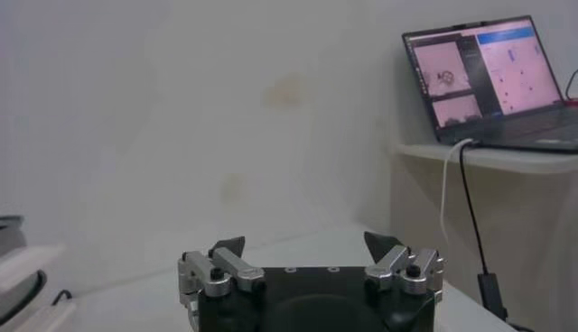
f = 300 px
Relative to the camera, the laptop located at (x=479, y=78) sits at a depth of 67 centimeters.
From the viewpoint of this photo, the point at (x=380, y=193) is 73 centimeters away.
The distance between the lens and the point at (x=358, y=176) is 71 centimeters.
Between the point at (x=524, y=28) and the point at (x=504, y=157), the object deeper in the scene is the point at (x=524, y=28).
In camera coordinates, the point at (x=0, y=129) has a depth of 53 centimeters.
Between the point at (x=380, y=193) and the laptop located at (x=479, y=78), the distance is 34 centimeters.
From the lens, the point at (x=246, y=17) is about 60 centimeters away.
